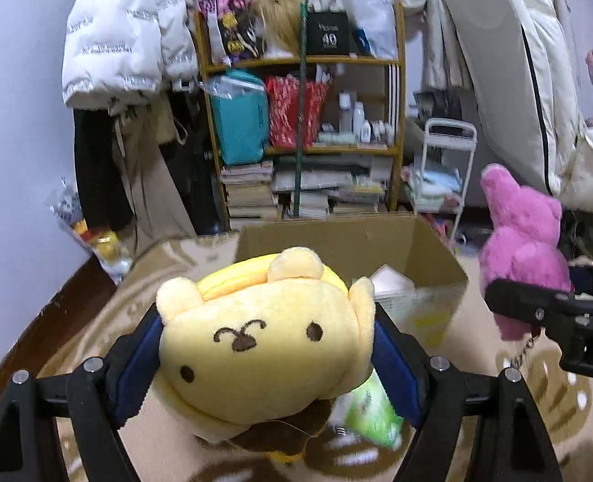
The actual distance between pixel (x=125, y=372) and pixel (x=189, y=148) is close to 111.8 centimeters.
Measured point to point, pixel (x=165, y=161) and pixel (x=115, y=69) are 49.8 centimeters apart.
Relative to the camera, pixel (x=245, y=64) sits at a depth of 80.4 centimeters.
